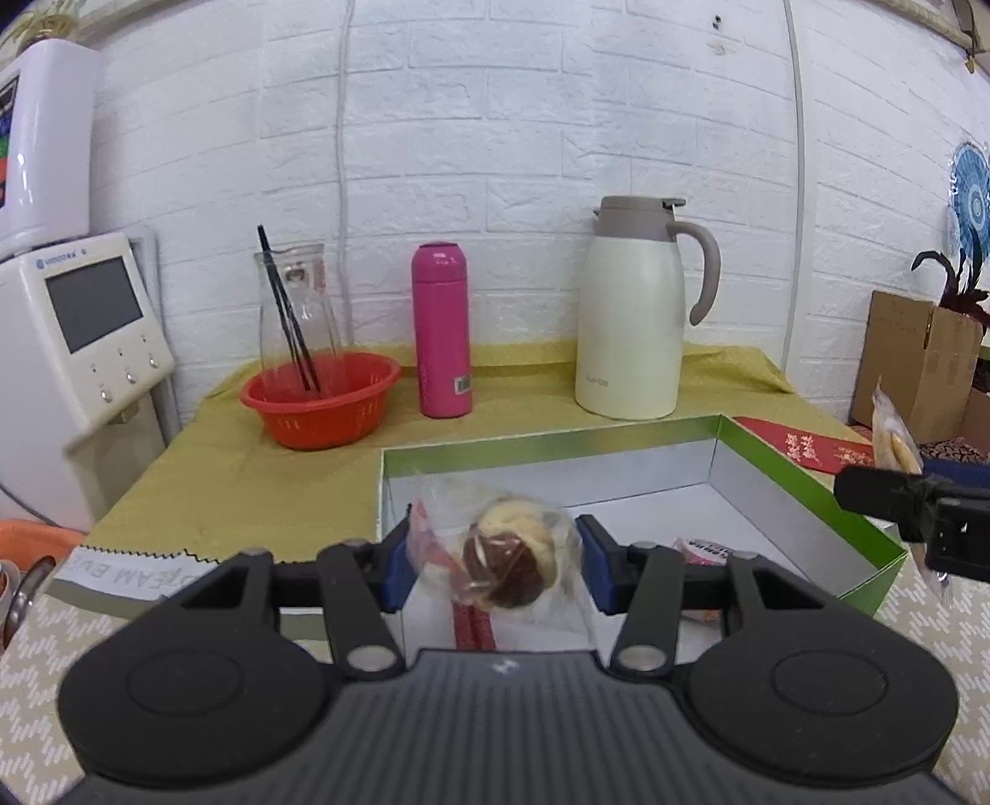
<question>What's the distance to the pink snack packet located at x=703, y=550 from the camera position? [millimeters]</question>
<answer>The camera is 249 millimeters from the pink snack packet located at x=703, y=550.</answer>
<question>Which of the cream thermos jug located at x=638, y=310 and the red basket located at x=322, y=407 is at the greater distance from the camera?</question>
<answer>The cream thermos jug.</answer>
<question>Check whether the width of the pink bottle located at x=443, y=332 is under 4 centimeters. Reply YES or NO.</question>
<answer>NO</answer>
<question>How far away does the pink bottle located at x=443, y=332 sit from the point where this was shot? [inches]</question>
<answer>Around 20 inches.</answer>
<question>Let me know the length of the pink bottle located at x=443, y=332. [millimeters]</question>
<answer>It's 203 millimeters long.</answer>
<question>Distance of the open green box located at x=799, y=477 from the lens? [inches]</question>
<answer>11 inches or so.</answer>
